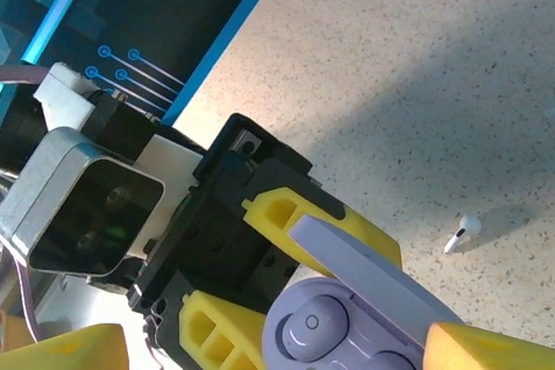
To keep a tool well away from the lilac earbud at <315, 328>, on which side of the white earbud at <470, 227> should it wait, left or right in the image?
right
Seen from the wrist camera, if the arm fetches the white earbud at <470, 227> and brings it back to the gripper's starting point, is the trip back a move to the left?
yes
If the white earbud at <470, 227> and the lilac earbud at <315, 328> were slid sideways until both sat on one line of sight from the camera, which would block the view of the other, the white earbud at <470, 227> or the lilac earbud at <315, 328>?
the lilac earbud
